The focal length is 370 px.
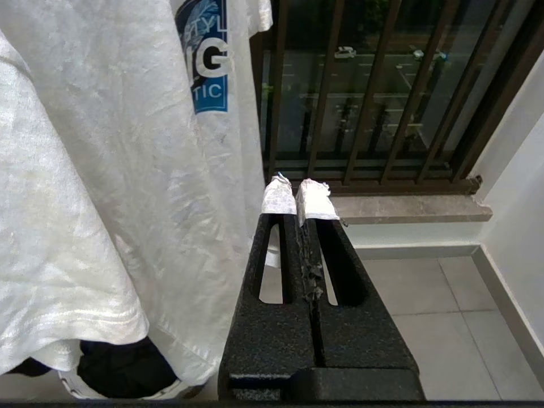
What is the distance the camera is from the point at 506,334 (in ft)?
3.87

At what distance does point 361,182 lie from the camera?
47.55 inches

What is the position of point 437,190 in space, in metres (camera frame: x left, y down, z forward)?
(-0.549, -0.044, 1.223)

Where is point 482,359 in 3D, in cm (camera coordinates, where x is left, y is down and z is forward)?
(-64.6, 47.8, 112.5)

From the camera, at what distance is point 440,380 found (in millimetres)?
1078

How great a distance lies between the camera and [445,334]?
1173mm

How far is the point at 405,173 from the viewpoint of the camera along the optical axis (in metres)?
1.22

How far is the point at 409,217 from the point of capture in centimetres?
116.5

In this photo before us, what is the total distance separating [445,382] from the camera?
107.6 cm

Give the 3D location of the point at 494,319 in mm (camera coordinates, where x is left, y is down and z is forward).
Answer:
(-736, 383, 1213)

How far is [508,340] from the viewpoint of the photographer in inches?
46.00

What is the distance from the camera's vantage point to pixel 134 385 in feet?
2.58
